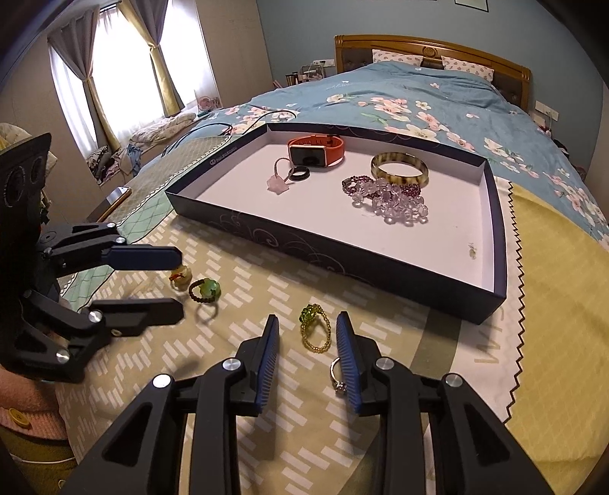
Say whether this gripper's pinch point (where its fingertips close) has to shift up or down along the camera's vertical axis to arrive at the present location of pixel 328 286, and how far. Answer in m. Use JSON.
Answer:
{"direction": "up", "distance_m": 0.022}

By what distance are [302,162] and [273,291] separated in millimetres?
160

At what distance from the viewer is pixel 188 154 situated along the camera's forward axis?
0.365m

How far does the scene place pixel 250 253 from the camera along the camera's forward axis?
0.174 m

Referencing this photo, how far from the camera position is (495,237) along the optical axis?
126 mm

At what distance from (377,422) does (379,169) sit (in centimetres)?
20.8

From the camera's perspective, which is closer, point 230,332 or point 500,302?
point 500,302

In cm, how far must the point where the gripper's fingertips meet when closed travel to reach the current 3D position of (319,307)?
1.4

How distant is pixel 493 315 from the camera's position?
11.1 cm

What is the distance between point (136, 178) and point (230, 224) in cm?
35.5

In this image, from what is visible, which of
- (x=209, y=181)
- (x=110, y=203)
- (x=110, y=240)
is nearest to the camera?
(x=110, y=240)

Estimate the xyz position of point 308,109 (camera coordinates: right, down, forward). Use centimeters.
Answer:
(0.9, -60.2, 77.4)

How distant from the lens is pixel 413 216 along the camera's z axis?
0.174m

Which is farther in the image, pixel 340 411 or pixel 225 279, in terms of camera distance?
pixel 225 279

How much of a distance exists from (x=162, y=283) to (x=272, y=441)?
0.479ft

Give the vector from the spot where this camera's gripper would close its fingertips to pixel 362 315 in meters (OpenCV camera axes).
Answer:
(0.032, -0.007, 0.001)

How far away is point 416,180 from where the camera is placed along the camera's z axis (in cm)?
19.4

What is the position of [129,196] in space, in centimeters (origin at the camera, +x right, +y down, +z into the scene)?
(-29.5, -11.2, 29.8)

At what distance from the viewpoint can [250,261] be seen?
0.169m

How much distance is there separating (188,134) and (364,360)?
107.5 cm

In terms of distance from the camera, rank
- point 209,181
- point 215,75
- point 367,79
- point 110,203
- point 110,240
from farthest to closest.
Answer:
point 215,75 > point 367,79 > point 110,203 > point 209,181 > point 110,240

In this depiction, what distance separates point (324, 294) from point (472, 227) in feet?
0.456

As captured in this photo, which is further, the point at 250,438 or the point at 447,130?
the point at 447,130

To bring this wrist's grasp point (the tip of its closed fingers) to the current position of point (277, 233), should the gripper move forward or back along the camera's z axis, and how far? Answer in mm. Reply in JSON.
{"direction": "forward", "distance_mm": 22}

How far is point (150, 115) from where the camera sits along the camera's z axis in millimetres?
1651

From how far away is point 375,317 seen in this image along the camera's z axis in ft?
0.420

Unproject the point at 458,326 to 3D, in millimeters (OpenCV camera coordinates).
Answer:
(90, 37, 114)
